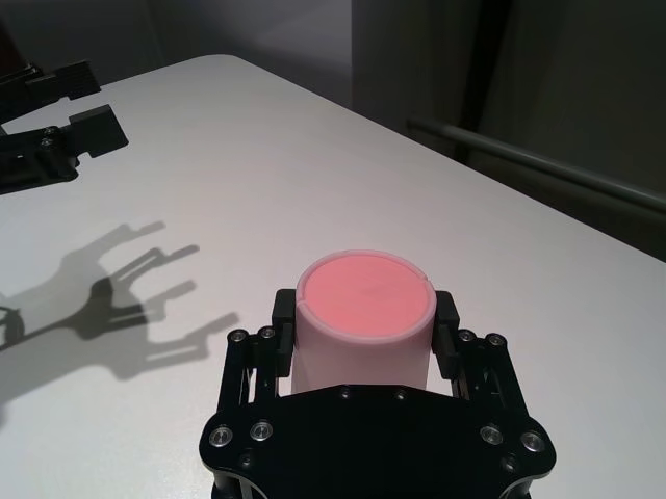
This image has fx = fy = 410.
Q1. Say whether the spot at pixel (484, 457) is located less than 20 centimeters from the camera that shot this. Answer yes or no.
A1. Yes

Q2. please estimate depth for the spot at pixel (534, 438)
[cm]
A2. It's 10.4 centimeters away.

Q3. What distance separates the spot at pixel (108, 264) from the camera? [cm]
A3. 32.4 centimeters from the camera.

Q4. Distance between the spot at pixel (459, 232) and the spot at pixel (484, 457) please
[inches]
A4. Straight line: 10.2 inches.

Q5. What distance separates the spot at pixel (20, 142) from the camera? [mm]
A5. Depth: 172 millimeters.

